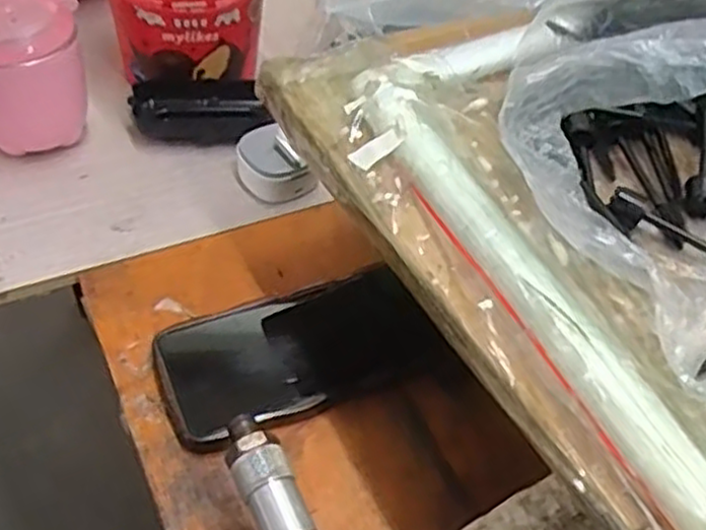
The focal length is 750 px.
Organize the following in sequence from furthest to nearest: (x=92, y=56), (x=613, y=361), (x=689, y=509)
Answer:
(x=92, y=56), (x=613, y=361), (x=689, y=509)

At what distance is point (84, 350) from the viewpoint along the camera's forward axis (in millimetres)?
1294

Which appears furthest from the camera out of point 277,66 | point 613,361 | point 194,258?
point 194,258

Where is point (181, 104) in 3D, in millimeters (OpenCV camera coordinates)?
(-132, -123, 574)

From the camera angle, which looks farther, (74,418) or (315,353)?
(74,418)

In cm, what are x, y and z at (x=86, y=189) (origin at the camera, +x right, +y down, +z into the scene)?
(-18.5, -5.2, 52.1)

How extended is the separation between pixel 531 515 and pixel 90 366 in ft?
3.58

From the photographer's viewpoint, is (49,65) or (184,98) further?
(184,98)

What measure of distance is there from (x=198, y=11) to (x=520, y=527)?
395mm

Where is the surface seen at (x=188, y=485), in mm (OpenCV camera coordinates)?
(-84, 112, 381)

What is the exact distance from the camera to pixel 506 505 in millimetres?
340

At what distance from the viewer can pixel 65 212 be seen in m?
0.50

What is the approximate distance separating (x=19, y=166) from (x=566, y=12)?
379mm

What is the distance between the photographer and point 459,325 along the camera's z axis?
294 mm

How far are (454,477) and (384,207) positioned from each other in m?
0.16

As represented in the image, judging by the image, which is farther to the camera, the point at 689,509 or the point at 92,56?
the point at 92,56

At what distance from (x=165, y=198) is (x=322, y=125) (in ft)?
0.65

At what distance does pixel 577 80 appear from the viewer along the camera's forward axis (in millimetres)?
326

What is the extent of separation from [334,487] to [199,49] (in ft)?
1.10

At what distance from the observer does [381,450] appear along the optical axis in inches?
15.89

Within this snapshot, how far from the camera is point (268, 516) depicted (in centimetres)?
30.2

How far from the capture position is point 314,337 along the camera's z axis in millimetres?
437

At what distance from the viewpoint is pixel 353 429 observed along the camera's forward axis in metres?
0.41
